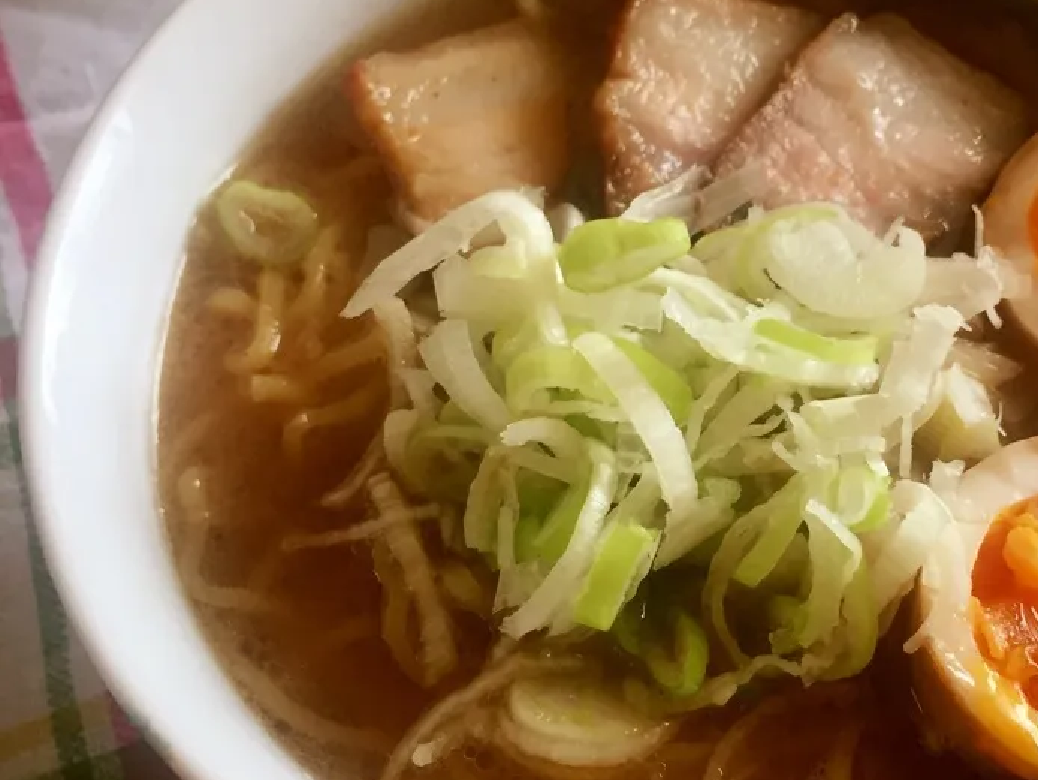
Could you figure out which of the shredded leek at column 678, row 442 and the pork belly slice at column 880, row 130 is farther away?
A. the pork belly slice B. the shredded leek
A
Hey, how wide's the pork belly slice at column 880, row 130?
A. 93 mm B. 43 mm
B
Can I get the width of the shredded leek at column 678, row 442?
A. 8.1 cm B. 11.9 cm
A
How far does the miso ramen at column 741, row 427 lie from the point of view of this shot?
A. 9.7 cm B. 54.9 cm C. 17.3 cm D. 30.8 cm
D
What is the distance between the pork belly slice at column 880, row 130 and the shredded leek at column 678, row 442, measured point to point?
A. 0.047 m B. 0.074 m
B
